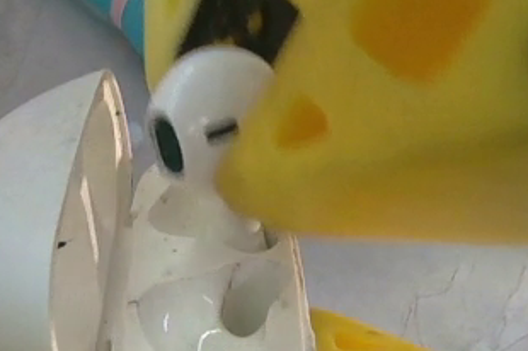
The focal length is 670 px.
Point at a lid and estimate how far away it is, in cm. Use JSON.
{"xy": [31, 208], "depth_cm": 6.1}
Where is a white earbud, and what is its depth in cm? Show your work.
Pixel: (210, 89)
Edges: (166, 171), (232, 47)
Span in pixels = √((232 − 166)² + (171 − 47)²) = 140 px
Physical span ≈ 1.5 cm
Depth = focal length × physical span / span in pixels = 670 × 1.5 / 140 = 7.2 cm
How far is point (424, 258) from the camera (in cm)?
28.8
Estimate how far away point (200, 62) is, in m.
0.067
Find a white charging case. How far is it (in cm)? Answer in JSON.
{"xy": [70, 278], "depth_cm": 6.2}
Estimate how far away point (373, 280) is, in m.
0.274
